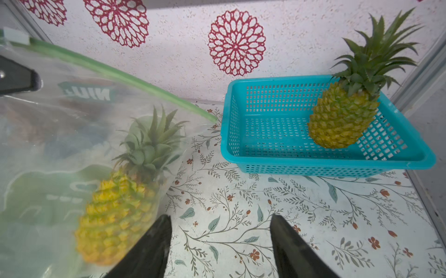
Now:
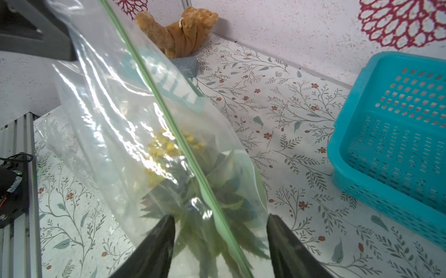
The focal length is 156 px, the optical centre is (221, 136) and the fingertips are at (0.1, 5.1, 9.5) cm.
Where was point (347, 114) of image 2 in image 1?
[225, 125]
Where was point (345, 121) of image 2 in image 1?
[225, 129]
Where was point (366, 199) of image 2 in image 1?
[259, 170]
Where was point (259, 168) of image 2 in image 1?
[191, 190]
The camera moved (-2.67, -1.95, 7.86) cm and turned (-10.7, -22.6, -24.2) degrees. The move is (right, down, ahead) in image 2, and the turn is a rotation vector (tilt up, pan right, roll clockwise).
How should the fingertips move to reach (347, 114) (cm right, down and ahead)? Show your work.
Match in image 1: (225, 125)
Lens distortion: small
Without the rotation = (225, 125) rotated by (10.7, 22.6, 24.2) degrees = (302, 110)
Shift in x = 302 - 347 = -45 px
Pixels from centre = 302 - 221 = 81 px
Depth = (focal length * move right - pixels from centre * move ahead) / shift = (156 * (-2.67) - 81 * 7.86) / (-45) = (-416.52 - 636.66) / (-45) = -1053.18 / (-45) = 23.4 cm
Right of the camera: about 19.0 cm
Down from the camera: about -3.1 cm
From the fingertips = (right, down, depth) - fingertips = (19.0, -3.1, 23.4) - (0.1, 5.1, 9.5) = (18.9, -8.2, 13.9) cm
Would the fingertips close on that exact spot? no
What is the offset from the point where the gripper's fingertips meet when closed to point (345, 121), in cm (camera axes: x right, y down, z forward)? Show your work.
Match in image 1: (225, 129)
Lens distortion: small
Without the rotation = (225, 129) rotated by (10.7, 22.6, 24.2) degrees = (299, 114)
Shift in x = 299 - 345 = -46 px
Pixels from centre = 299 - 221 = 78 px
Depth = (focal length * move right - pixels from centre * move ahead) / shift = (156 * (-2.67) - 78 * 7.86) / (-46) = (-416.52 - 613.08) / (-46) = -1029.6 / (-46) = 22.4 cm
Right of the camera: about 17.9 cm
Down from the camera: about -2.0 cm
From the fingertips = (right, down, depth) - fingertips = (17.9, -2.0, 22.4) - (0.1, 5.1, 9.5) = (17.8, -7.1, 12.9) cm
Would the fingertips close on that exact spot? no
